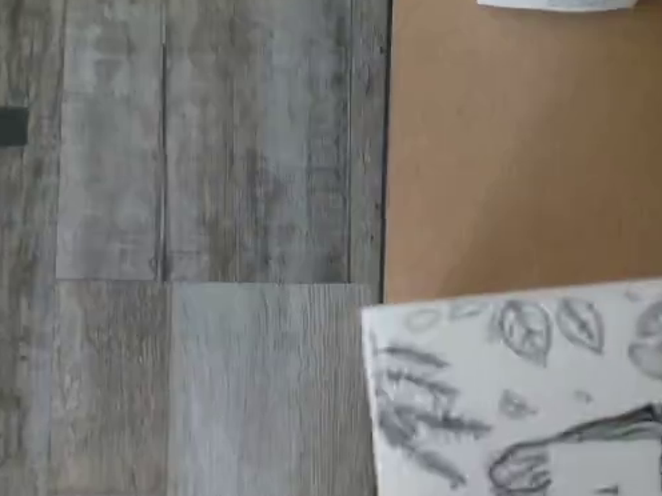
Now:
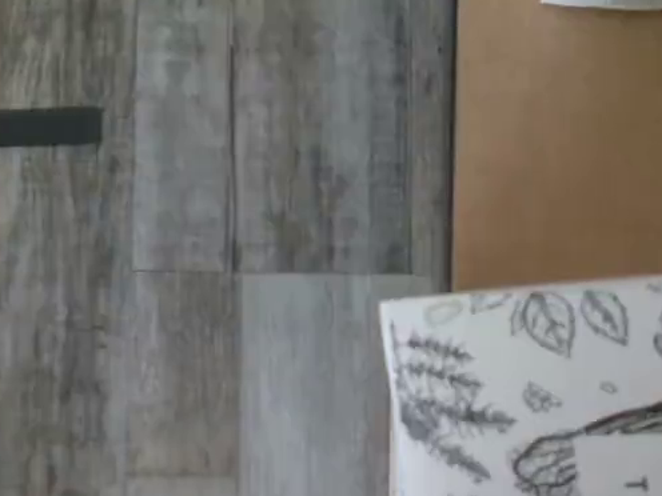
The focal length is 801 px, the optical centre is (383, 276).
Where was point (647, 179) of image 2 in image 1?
[585, 186]
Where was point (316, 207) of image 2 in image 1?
[252, 213]
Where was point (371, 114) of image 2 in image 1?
[310, 117]
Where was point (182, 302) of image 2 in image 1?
[109, 311]
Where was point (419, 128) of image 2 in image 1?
[359, 132]
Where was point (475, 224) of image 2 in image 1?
[408, 232]
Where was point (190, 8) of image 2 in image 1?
[121, 5]
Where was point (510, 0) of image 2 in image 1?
[445, 0]
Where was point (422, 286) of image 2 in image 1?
[360, 294]
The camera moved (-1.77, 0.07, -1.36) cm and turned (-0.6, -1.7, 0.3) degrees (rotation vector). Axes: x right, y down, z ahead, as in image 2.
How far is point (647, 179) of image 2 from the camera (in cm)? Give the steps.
Same point in image 1: (585, 186)
Lens distortion: small
Corrected for the turn = (585, 186) rotated by (0.6, 1.7, -0.3) degrees = (610, 176)
Parallax in x = 610 - 647 = -37 px
Pixels from centre = 610 - 383 = 227 px
Depth = (focal length * move right - pixels from centre * move ahead) / parallax = (801 * (-1.77) - 227 * (-1.36)) / (-37) = (-1417.77 - (-308.72)) / (-37) = -1109.05 / (-37) = 30.0 cm
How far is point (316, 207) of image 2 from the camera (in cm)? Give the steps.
Same point in image 1: (252, 213)
Lens distortion: small
Corrected for the turn = (252, 213) rotated by (0.6, 1.7, -0.3) degrees = (276, 205)
Parallax in x = 276 - 316 = -40 px
Pixels from centre = 276 - 383 = -107 px
Depth = (focal length * move right - pixels from centre * move ahead) / parallax = (801 * (-1.77) - (-107) * (-1.36)) / (-40) = (-1417.77 - 145.52) / (-40) = -1563.29 / (-40) = 39.1 cm
